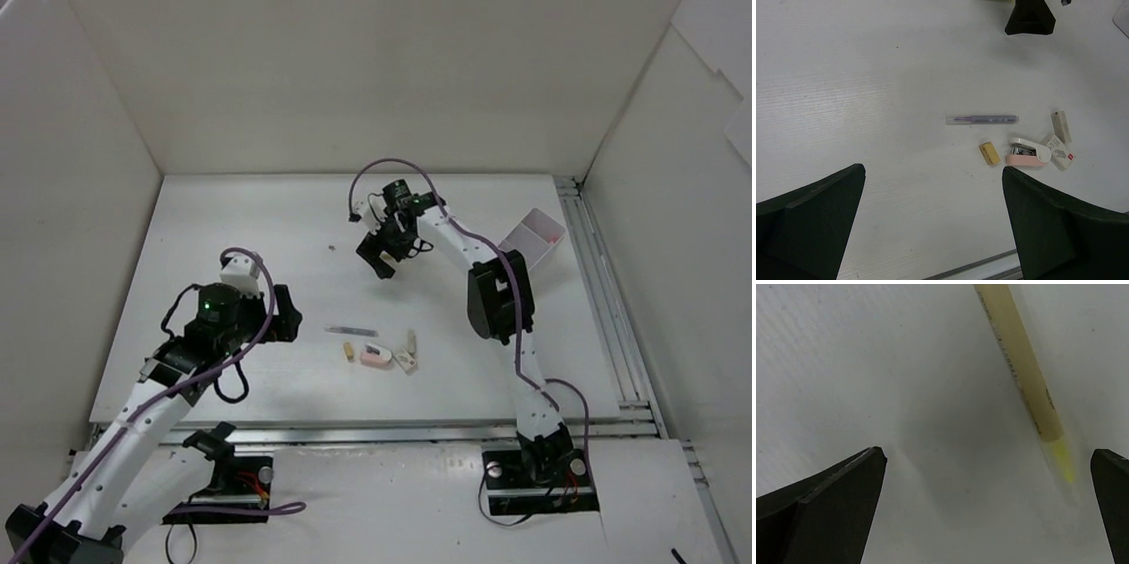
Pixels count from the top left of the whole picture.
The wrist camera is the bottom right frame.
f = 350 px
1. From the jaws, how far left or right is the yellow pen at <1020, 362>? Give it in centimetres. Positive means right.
1.4
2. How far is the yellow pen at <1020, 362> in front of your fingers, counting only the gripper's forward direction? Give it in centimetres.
2.8
